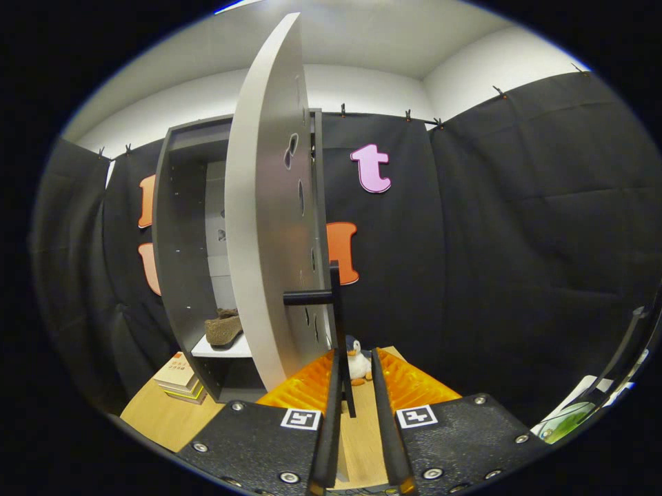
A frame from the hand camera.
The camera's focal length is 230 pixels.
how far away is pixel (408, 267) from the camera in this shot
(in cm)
107.8cm

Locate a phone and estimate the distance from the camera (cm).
I don't see the phone anywhere in the frame.

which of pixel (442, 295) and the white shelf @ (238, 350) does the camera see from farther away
pixel (442, 295)

